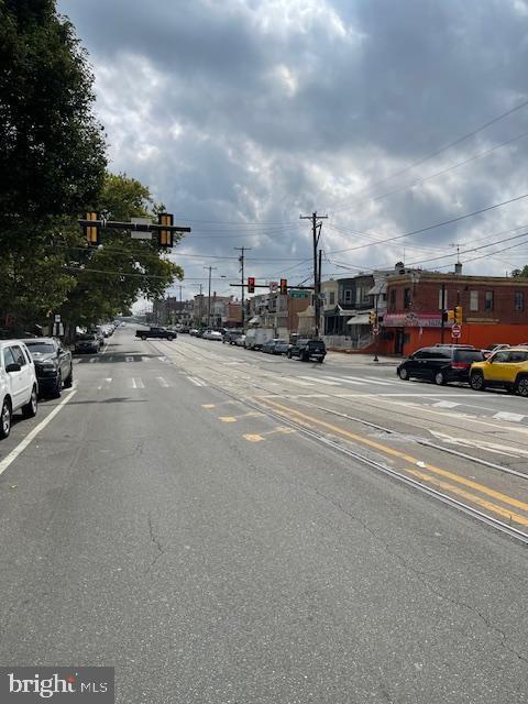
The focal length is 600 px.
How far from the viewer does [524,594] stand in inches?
162

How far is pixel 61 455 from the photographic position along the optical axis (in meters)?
8.85

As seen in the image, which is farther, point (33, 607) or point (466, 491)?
point (466, 491)

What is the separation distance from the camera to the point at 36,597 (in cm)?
404

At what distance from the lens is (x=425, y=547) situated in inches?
199

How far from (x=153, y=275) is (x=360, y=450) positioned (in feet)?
141

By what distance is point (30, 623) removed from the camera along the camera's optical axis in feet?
12.1

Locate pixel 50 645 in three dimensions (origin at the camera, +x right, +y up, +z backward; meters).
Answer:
(-1.21, -1.66, -3.40)

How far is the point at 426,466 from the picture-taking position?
8.10 meters

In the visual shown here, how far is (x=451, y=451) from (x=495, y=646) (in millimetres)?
6003

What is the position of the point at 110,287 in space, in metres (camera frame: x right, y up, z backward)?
(-12.08, 5.06, -47.44)

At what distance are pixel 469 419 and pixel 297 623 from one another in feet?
34.7

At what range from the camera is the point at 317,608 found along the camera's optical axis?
12.8ft

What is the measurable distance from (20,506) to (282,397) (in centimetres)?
1159

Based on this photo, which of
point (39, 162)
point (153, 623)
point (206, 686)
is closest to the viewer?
point (206, 686)

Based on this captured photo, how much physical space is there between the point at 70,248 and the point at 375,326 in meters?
21.6

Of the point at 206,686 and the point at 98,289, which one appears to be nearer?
the point at 206,686

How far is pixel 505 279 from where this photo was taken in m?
52.3

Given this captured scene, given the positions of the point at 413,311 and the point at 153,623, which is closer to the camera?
the point at 153,623

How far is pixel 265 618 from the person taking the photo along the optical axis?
3.74m

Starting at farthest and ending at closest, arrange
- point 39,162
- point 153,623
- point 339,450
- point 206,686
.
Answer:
point 39,162 → point 339,450 → point 153,623 → point 206,686

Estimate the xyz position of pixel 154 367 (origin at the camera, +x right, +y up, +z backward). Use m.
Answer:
(-5.63, -0.82, -31.00)

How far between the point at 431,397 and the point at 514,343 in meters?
33.7
